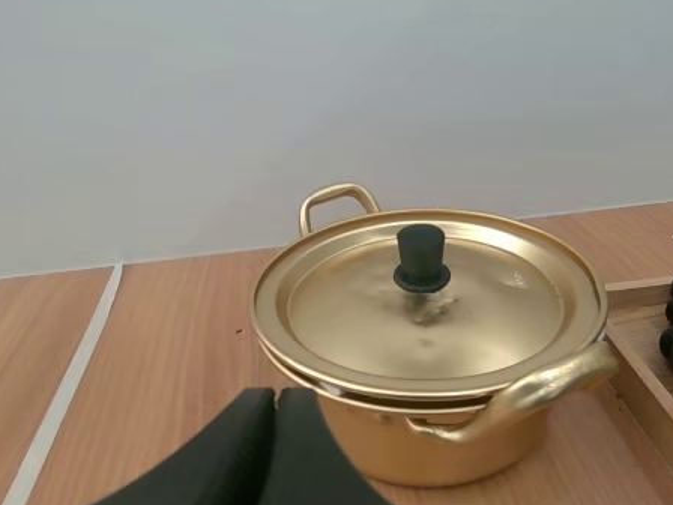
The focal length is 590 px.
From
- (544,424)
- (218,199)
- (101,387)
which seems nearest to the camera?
(544,424)

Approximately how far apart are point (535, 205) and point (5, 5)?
420 millimetres

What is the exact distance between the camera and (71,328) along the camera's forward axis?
16.33 inches

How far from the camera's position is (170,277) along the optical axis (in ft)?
1.53

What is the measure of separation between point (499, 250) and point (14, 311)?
1.173 ft

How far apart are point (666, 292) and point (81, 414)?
1.175ft

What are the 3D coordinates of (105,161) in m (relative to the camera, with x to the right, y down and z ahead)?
(-0.175, -0.069, 0.445)

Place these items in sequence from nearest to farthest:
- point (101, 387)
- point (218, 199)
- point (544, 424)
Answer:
point (544, 424) → point (101, 387) → point (218, 199)

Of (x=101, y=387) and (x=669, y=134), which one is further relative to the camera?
(x=669, y=134)

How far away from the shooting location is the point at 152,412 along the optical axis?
1.085 ft

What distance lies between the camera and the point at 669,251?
1.414ft

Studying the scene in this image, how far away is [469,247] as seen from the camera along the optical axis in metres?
0.32

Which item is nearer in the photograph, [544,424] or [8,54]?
[544,424]

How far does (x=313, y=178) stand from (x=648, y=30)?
0.896ft

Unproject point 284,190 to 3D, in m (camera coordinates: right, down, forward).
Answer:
(-0.041, -0.050, 0.470)

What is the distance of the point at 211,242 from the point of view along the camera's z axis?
1.603 feet

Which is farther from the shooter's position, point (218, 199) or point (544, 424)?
point (218, 199)

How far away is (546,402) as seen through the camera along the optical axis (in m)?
0.20

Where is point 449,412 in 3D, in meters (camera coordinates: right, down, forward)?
(0.042, 0.059, 0.215)

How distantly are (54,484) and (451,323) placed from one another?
0.21 metres

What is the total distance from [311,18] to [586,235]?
270 millimetres

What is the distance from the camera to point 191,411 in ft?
1.08

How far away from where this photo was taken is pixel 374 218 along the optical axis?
0.35 metres
